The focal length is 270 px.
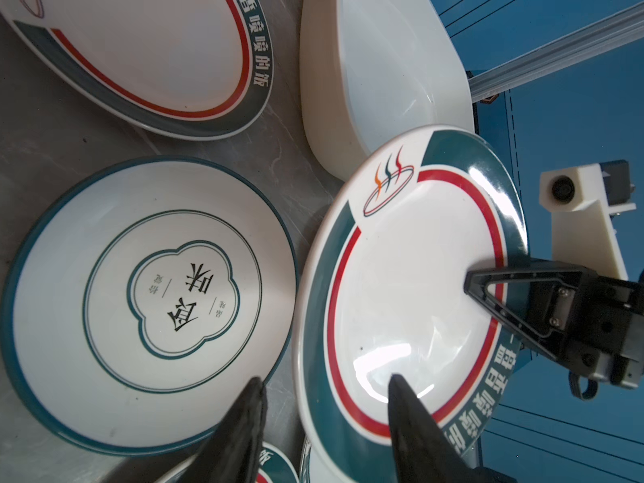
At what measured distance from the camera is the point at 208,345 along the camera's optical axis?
236 mm

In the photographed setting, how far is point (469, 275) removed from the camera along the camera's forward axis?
0.20 metres

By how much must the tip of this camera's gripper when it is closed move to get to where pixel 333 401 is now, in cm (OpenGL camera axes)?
(0.5, -2.4, -4.0)

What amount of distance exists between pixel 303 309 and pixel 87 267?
0.546ft

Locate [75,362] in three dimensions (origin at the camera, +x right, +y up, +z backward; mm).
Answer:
(-155, -71, -173)

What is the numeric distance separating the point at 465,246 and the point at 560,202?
9.9 centimetres

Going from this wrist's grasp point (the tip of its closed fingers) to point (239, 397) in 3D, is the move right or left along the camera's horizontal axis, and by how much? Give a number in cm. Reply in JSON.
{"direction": "left", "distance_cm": 2.4}

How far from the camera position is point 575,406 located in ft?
1.92

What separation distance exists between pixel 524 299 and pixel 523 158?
1.914ft

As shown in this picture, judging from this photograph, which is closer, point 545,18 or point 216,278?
point 216,278

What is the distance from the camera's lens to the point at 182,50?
23.6cm

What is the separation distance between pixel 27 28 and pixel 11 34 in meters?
0.02

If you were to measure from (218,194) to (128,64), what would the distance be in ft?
0.36

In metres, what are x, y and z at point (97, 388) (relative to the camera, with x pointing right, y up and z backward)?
(-0.146, -0.089, -0.179)

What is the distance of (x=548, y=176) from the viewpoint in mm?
226

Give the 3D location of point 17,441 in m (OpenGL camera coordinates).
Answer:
(-0.174, -0.107, -0.158)

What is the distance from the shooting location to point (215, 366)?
0.785ft

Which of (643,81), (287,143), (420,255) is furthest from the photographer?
(643,81)

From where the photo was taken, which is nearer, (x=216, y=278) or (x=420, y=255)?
(x=420, y=255)

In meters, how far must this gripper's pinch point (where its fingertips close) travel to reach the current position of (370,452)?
0.09

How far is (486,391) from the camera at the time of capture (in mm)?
215

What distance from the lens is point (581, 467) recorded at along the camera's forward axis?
57.8cm

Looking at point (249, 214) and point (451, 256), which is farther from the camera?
point (249, 214)

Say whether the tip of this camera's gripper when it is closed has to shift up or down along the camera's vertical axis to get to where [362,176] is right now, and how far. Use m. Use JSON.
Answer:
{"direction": "up", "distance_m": 0.080}

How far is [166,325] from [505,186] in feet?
0.92

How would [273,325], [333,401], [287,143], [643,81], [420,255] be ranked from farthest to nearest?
[643,81]
[287,143]
[273,325]
[420,255]
[333,401]

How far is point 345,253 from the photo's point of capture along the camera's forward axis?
131 mm
